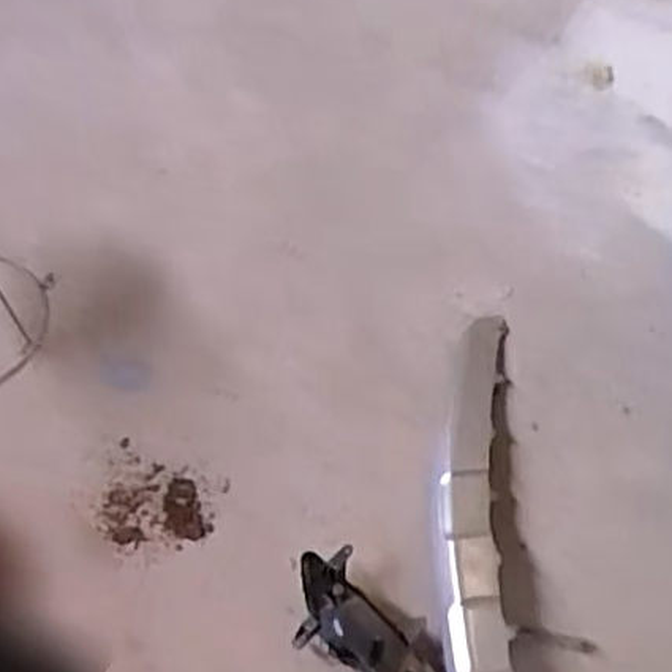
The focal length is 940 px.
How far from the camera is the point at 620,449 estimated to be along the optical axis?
171.1 cm

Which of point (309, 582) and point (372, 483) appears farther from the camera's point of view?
point (372, 483)

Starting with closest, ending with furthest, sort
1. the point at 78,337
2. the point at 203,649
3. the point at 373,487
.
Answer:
the point at 203,649 < the point at 373,487 < the point at 78,337

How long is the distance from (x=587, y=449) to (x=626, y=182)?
691 millimetres

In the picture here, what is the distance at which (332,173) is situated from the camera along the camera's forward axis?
2024 mm

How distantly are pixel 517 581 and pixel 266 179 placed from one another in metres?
1.03

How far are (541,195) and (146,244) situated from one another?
894 mm

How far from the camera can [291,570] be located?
5.083 ft

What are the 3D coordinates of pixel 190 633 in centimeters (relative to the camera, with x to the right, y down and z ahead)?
(-22.9, 46.9, 147.0)

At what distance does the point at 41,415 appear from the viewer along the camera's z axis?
1.78 metres

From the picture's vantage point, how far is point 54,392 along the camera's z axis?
180.0 centimetres

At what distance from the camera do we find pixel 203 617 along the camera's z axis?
4.885 ft

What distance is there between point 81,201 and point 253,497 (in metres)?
0.95

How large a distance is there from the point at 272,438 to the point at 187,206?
672mm

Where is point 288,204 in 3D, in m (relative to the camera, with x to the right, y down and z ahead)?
(-0.097, -0.269, 1.971)

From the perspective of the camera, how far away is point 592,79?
8.050ft

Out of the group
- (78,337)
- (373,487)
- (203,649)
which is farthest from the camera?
(78,337)

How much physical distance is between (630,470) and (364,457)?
19.13 inches

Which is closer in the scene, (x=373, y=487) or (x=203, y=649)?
(x=203, y=649)

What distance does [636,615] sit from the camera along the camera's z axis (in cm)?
165.6

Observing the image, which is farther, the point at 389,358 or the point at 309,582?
the point at 389,358

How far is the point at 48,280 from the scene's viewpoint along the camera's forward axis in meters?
1.98

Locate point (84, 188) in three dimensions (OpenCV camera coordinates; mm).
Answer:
(-583, -339, 2236)
